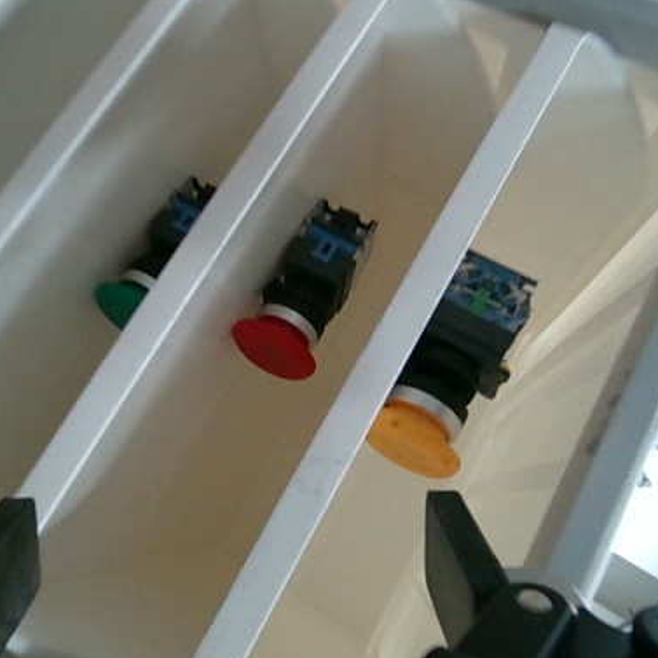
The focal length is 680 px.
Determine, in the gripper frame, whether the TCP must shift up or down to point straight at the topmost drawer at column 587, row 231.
up
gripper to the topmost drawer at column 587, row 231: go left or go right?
right
